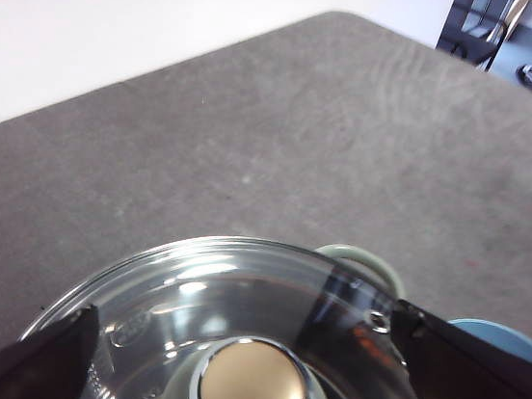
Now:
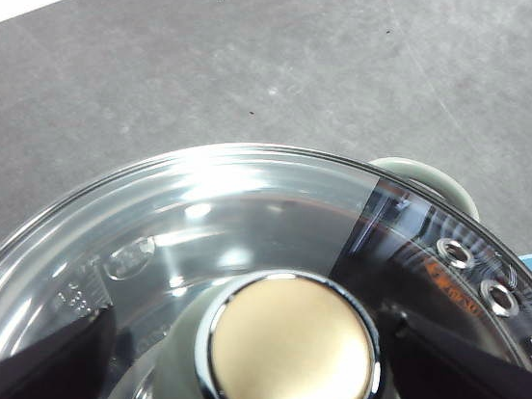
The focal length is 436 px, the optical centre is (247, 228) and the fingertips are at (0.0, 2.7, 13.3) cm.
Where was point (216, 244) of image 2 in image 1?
[200, 315]
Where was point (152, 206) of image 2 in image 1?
[149, 286]
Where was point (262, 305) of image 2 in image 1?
[234, 361]
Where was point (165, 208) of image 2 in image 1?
[159, 288]
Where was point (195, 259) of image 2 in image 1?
[183, 327]
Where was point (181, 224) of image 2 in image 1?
[172, 299]
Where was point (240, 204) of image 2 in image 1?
[219, 284]
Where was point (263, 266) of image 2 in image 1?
[236, 332]
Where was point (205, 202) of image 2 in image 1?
[191, 282]
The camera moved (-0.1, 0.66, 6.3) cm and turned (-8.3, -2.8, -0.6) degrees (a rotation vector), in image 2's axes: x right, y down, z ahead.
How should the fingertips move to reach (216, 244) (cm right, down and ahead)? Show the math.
In image 1: (200, 315)
Lens distortion: small
With the camera's turn undone = (200, 315) rotated by (8.3, 2.8, 0.6) degrees = (222, 250)
Shift in x = 222 - 216 = 6 px, too small to triangulate
Depth by eye ≈ 21.4 cm
Right of the camera = (x - centre x) × depth / focal length = (216 - 247) × 21.4 / 436 = -1.5 cm
Down from the camera = (y - centre y) × depth / focal length = (244 - 228) × 21.4 / 436 = 0.8 cm
Offset = (right, down, depth) - fingertips = (-1.5, 0.8, 21.4) - (0.0, 2.7, 13.3) = (-1.5, -1.9, 8.1) cm
Would closing now pinch that exact spot? no
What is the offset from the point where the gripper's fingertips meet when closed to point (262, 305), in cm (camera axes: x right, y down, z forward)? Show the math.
In image 1: (234, 361)
Lens distortion: small, but the point shifts too little to triangulate reliably
Depth by eye ≈ 11.3 cm
Right of the camera = (x - centre x) × depth / focal length = (262 - 247) × 11.3 / 436 = 0.4 cm
Down from the camera = (y - centre y) × depth / focal length = (305 - 228) × 11.3 / 436 = 2.0 cm
Offset = (right, down, depth) - fingertips = (0.4, 2.0, 11.3) - (0.0, 2.7, 13.3) = (0.4, -0.7, -2.0) cm
Would closing now pinch that exact spot? maybe
